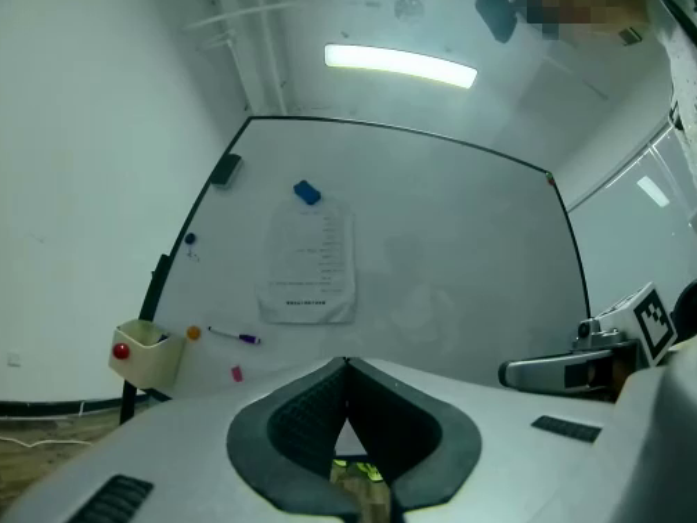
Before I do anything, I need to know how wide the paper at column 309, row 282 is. 19.8 centimetres
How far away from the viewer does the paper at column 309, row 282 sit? 43.4 centimetres
